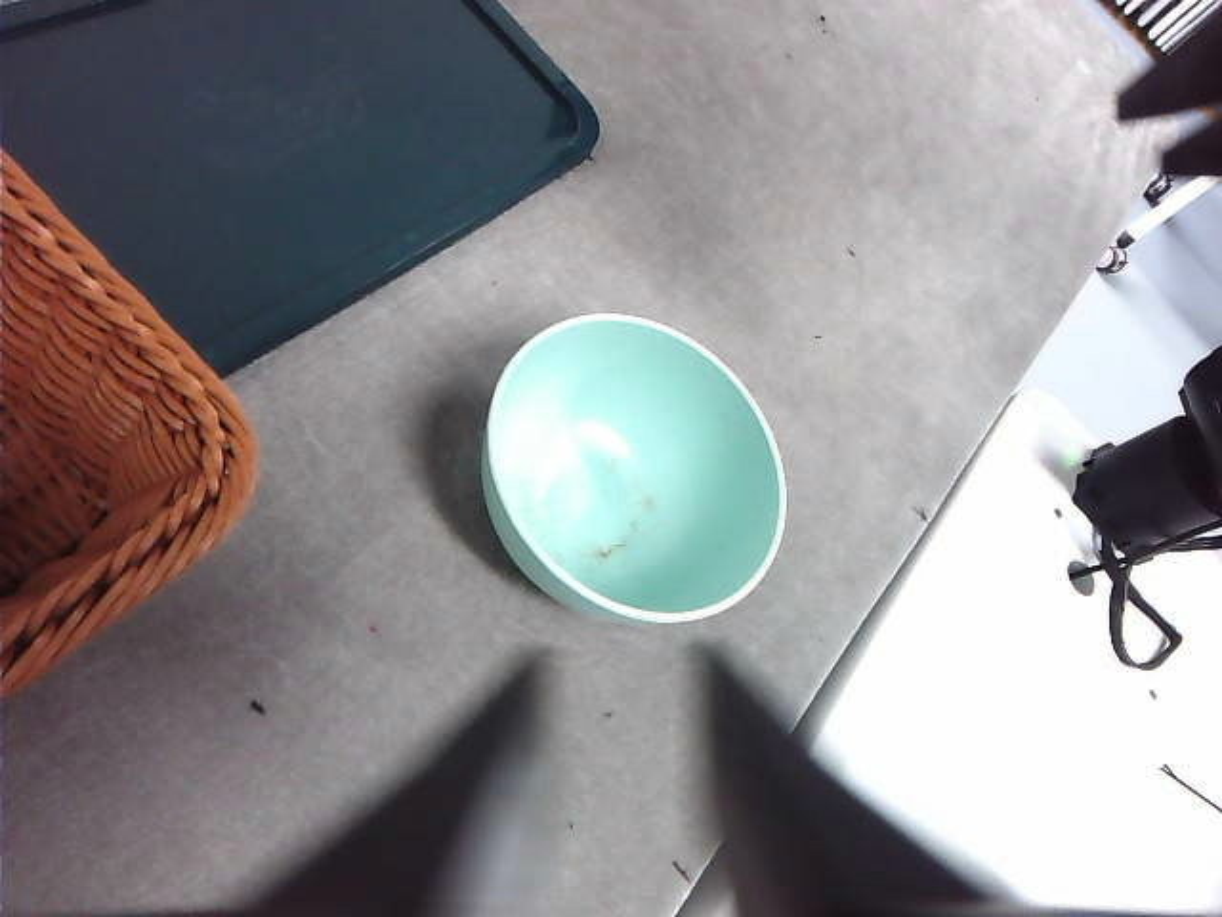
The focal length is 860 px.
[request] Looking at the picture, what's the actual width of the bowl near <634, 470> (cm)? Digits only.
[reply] 11.8
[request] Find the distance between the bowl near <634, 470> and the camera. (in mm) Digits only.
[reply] 373
